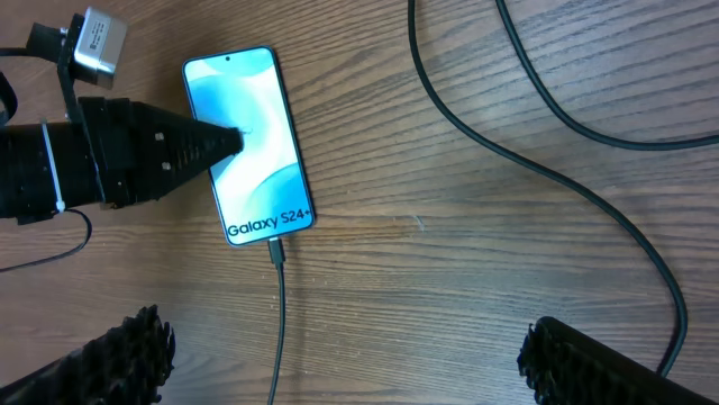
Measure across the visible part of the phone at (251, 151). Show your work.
Physical size ~ 15.9 cm
Edge pixels: (226, 53), (273, 236)
Size in the image = sqrt((273 - 226)**2 + (236 - 53)**2) = 189 px
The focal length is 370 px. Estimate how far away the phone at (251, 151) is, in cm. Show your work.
Distance from the camera = focal length * physical size / size in the image = 370 * 15.9 / 189 = 31.1 cm
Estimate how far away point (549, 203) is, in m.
0.242
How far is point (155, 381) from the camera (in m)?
0.086
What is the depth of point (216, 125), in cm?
30.5
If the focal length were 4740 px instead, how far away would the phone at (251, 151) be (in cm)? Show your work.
Distance from the camera = focal length * physical size / size in the image = 4740 * 15.9 / 189 = 398.8 cm
